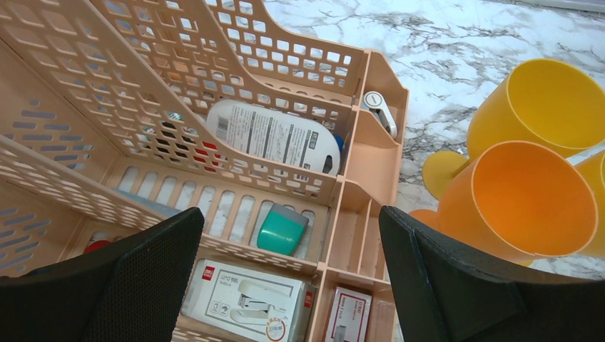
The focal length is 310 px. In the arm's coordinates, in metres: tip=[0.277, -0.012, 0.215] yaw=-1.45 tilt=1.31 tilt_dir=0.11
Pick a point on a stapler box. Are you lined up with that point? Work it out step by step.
Stapler box: at (255, 303)
Where the gripper would land if lowered straight down: (287, 259)
Offset right in the image ~ -0.026 m
Offset up in the image ~ -0.034 m
Image right, in the arm's axes = (cos(yaw), sin(yaw)) = (cos(-1.45), sin(-1.45)) = (0.121, -0.993)
Image up, in the arm's axes = (-sin(yaw), cos(yaw)) = (0.993, 0.121)
Move = offset right * image right + offset up * image up = -0.026 * (0.121, -0.993) + (-0.034) * (0.993, 0.121) = (-0.037, 0.022) m
Goal = tip + move = (0.277, -0.012) + (-0.037, 0.022) = (0.240, 0.010) m
Length of the move = sqrt((-0.037)**2 + 0.022**2) = 0.043 m
Lined up (within 0.02 m)? 0.043 >= 0.02, so no
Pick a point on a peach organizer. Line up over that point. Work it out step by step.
Peach organizer: at (118, 68)
Where the gripper would land if lowered straight down: (287, 259)
Offset right in the image ~ -0.115 m
Offset up in the image ~ 0.105 m
Image right, in the arm's axes = (cos(yaw), sin(yaw)) = (cos(-1.45), sin(-1.45)) = (0.121, -0.993)
Image up, in the arm's axes = (-sin(yaw), cos(yaw)) = (0.993, 0.121)
Move = offset right * image right + offset up * image up = -0.115 * (0.121, -0.993) + 0.105 * (0.993, 0.121) = (0.090, 0.127) m
Goal = tip + move = (0.277, -0.012) + (0.090, 0.127) = (0.367, 0.115) m
Length of the move = sqrt(0.090**2 + 0.127**2) = 0.156 m
Lined up before the move (within 0.02 m)? 0.156 >= 0.02, so no
